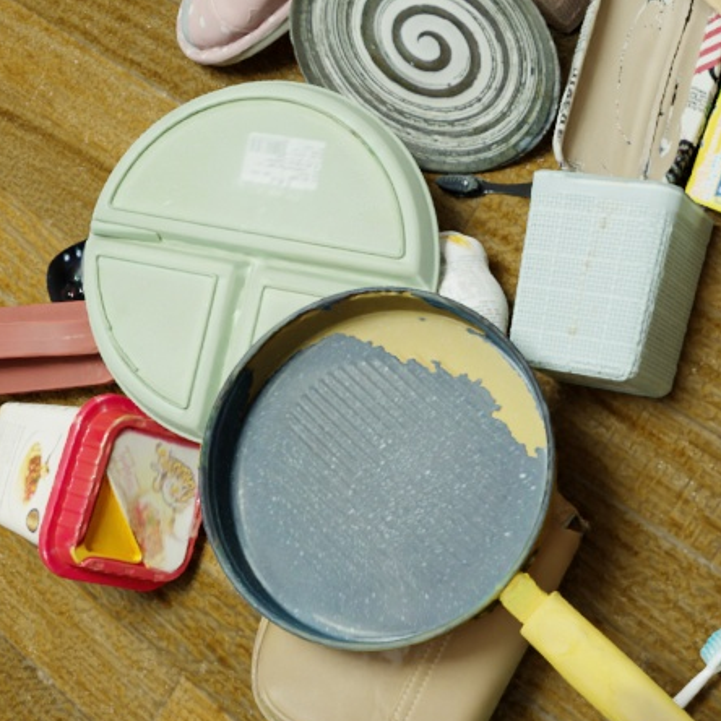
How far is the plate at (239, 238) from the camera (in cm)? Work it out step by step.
Opposite edges: (98, 350), (410, 151)
Real size: about 22.2 cm
Size in the image = sqrt((410 - 98)^2 + (350 - 151)^2) = 370 px
Focal length: about 1490 px
Distance = focal length * real size / size in the image = 1490 * 22.2 / 370 = 89.4 cm
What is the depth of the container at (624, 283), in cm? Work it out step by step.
Opposite edges: (626, 179), (592, 387)
Real size: about 12.1 cm
Size in the image = sqrt((626 - 592)^2 + (387 - 179)^2) = 211 px
Distance = focal length * real size / size in the image = 1490 * 12.1 / 211 = 85.4 cm
